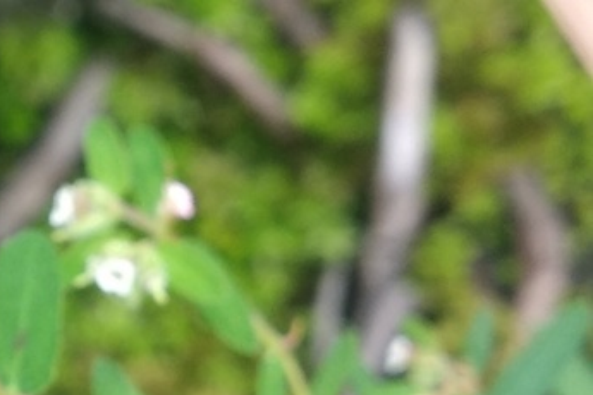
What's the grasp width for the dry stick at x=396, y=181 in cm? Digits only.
0.4

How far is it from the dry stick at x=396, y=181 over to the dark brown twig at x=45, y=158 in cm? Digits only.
2.8

